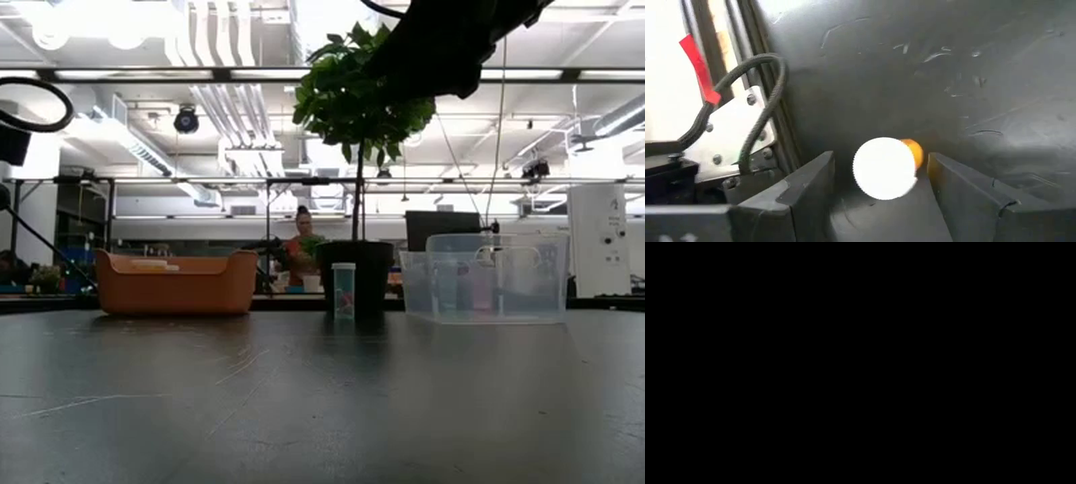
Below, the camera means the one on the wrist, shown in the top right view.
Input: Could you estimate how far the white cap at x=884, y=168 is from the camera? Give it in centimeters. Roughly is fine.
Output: 10 cm
